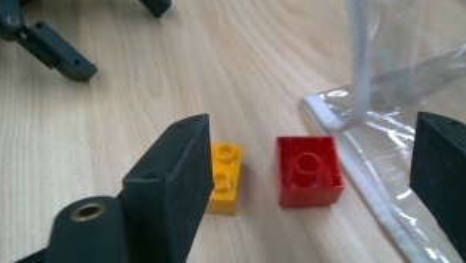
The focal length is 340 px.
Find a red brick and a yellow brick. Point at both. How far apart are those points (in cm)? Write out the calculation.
Red brick: pixel (309, 169), depth ≈ 18.0 cm
Yellow brick: pixel (227, 180), depth ≈ 16.5 cm
Difference in the image plane ≈ 4.1 cm
Depth difference = 18.0 − 16.5 = 1.5 cm
Distance = √(difference in the image plane² + depth difference²) = √(4.1² + 1.5²) = 4.4 cm
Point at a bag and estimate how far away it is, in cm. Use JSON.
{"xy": [441, 81], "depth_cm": 25.2}
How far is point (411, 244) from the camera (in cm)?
17.1
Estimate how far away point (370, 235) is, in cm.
17.7
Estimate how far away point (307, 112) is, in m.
0.222
